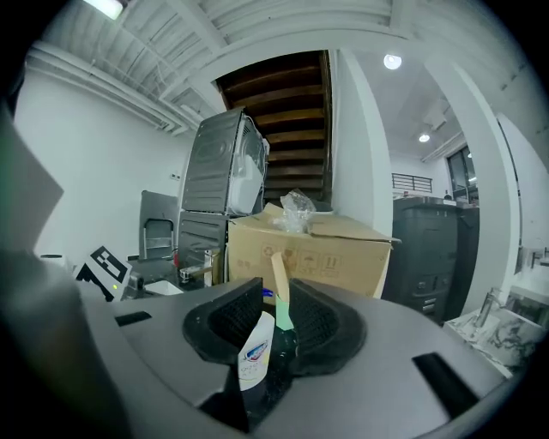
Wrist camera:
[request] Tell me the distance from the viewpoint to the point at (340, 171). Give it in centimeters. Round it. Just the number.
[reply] 141
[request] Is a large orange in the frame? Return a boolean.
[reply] False
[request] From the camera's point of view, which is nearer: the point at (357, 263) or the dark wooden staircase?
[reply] point at (357, 263)
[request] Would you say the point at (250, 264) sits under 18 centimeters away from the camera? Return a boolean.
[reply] False
